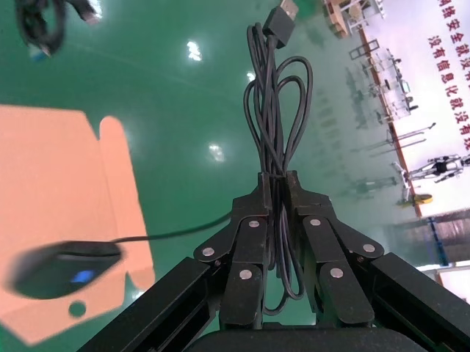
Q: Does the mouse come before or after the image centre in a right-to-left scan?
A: After
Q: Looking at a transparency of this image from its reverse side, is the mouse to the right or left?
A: Right
